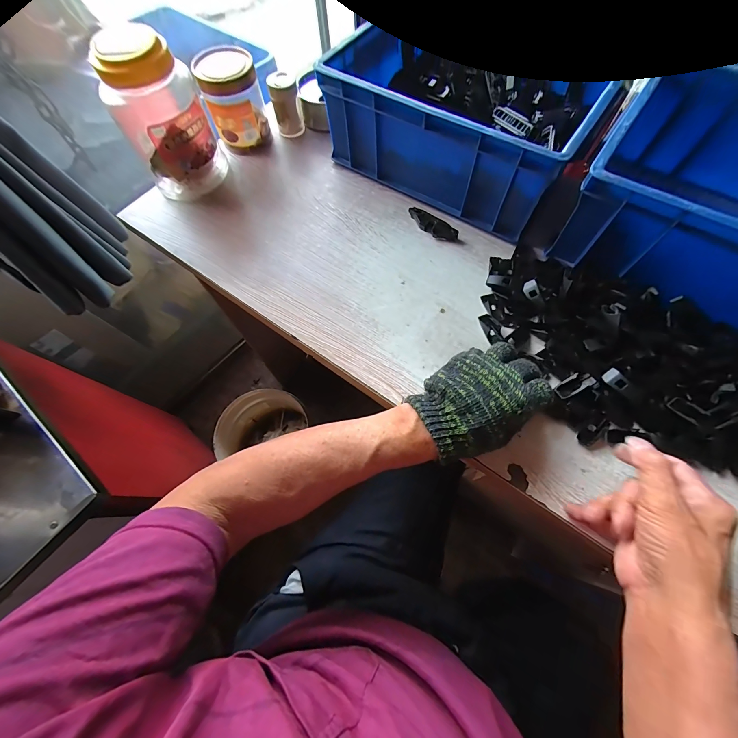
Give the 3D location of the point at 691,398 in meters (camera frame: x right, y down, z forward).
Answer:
(0.334, 0.031, 0.335)

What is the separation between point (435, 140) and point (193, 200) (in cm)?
37.8

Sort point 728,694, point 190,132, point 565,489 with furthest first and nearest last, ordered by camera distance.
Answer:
1. point 190,132
2. point 565,489
3. point 728,694

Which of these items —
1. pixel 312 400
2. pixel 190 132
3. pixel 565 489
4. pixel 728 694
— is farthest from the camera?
pixel 312 400

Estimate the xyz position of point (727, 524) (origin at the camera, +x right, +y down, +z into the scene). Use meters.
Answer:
(0.267, 0.116, 0.241)

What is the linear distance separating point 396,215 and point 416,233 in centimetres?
4.5

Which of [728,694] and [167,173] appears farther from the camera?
[167,173]

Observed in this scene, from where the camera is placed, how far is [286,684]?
23.0cm

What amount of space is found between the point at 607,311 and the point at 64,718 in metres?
0.508

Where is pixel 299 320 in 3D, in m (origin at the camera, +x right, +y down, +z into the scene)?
(-0.089, -0.062, 0.416)

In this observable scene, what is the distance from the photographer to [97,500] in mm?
387

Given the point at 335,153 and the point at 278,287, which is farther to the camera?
the point at 335,153

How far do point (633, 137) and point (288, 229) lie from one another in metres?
0.528

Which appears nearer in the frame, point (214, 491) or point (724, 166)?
point (214, 491)

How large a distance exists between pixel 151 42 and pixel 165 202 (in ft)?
0.632

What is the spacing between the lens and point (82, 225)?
21.45 inches

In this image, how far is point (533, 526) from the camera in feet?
3.067

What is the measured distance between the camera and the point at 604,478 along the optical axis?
33.0cm

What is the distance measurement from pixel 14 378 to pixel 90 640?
60.6 centimetres

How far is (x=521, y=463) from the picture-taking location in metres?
0.338

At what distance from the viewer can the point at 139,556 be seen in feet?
0.748

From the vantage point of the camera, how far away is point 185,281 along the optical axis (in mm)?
1281

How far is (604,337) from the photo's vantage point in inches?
14.50
